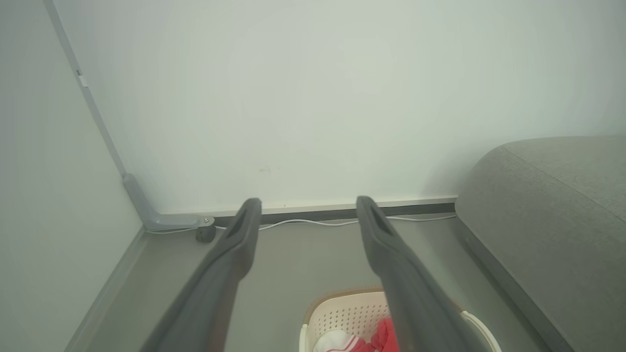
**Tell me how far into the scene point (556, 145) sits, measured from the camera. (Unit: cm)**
52.3 centimetres

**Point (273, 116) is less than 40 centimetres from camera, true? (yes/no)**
no

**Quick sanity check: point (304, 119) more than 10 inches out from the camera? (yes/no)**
yes

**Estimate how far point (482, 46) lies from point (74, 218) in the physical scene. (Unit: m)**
1.023 metres

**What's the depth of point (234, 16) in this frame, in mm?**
493 millimetres

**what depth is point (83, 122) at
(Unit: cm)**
51.1 centimetres

